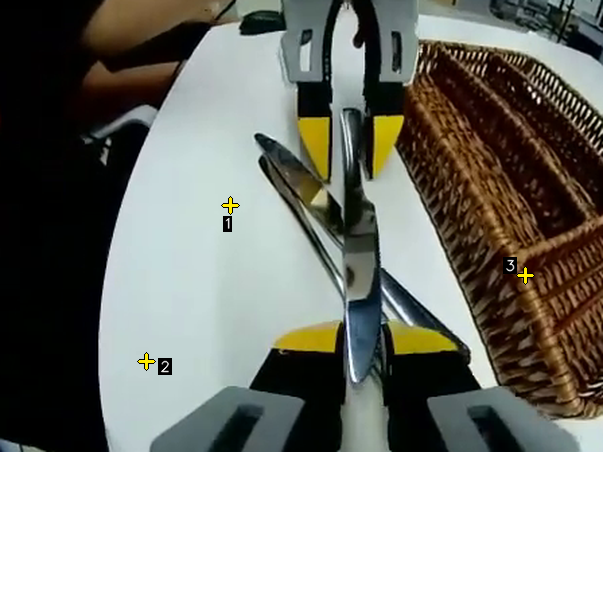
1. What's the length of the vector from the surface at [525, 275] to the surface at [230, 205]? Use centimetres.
18.5
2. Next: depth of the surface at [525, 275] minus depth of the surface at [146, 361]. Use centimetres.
-4.6
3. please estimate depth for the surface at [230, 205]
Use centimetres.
20.1
